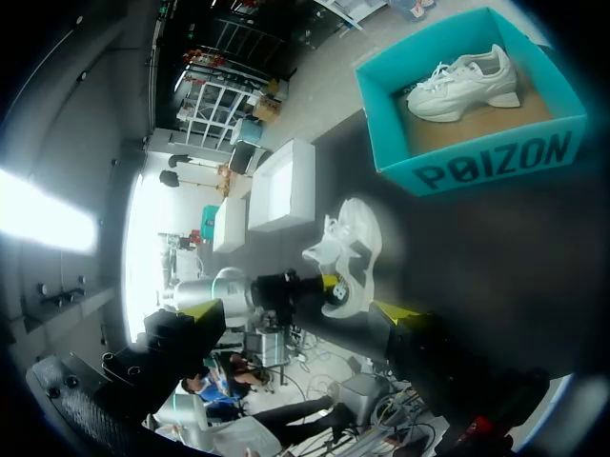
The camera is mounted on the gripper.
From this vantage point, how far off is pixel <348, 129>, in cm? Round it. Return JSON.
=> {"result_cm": 57}
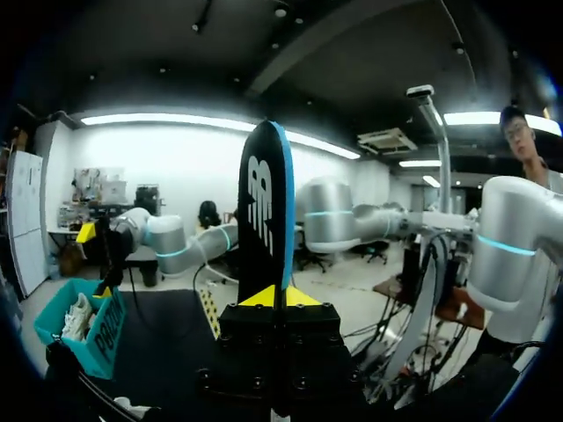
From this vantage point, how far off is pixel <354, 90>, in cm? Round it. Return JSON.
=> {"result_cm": 248}
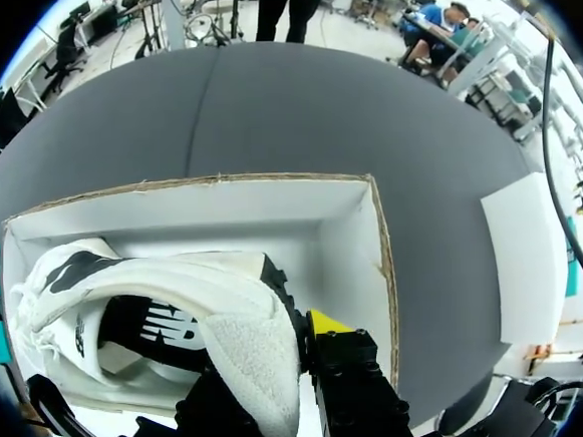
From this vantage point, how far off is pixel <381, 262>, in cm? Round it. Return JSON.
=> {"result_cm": 10}
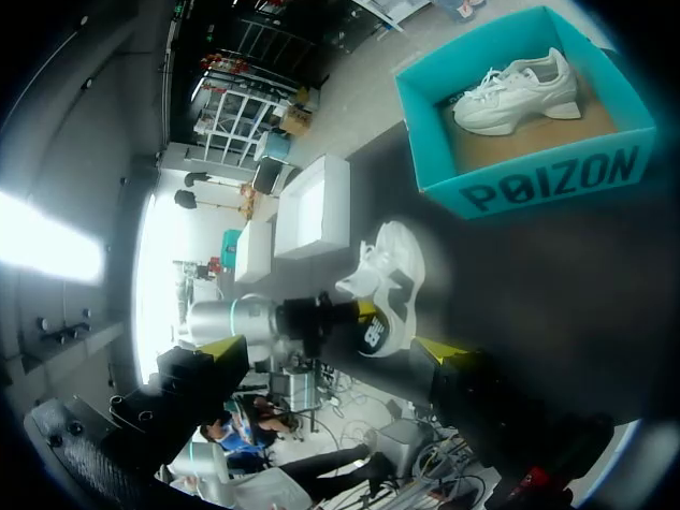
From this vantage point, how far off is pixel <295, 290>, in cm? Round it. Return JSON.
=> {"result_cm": 93}
